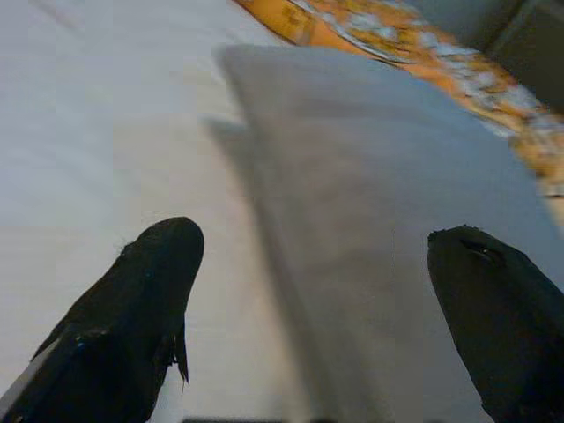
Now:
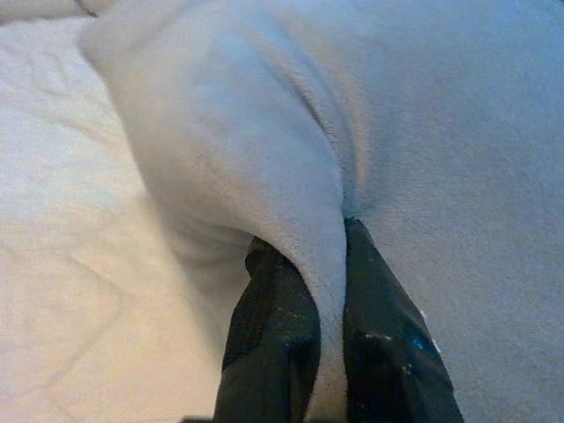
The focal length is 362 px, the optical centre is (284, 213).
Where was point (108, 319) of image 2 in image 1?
[122, 222]
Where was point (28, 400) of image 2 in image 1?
[40, 284]
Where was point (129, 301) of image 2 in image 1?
[144, 209]
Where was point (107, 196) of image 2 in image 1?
[112, 100]
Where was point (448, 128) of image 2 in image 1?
out of view
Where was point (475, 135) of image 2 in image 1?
out of view
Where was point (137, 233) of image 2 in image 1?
[148, 146]
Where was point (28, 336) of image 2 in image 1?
[34, 222]
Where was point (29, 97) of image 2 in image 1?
out of view
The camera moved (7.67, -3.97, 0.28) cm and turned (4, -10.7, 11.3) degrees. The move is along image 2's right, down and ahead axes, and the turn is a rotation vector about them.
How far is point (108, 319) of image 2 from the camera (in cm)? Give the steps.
In image 1: (122, 222)
Lens distortion: small
Corrected for the turn = (122, 222) rotated by (-4, 10.7, -11.3) degrees = (203, 269)
Disparity in x = 203 − 108 = 95 px
Pixels from centre = 203 − 284 = -81 px
Depth = (focal length × move right − pixels from centre × move ahead) / disparity = (362 × 7.67 − (-81) × 0.28) / 95 = (2776.54 − (-22.68)) / 95 = 2799.22 / 95 = 29.5 cm
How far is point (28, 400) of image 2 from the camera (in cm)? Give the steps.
In image 1: (40, 284)
Lens distortion: small
Corrected for the turn = (40, 284) rotated by (-4, 10.7, -11.3) degrees = (143, 339)
Disparity in x = 143 − 28 = 115 px
Pixels from centre = 143 − 284 = -141 px
Depth = (focal length × move right − pixels from centre × move ahead) / disparity = (362 × 7.67 − (-141) × 0.28) / 115 = (2776.54 − (-39.48)) / 115 = 2816.02 / 115 = 24.5 cm
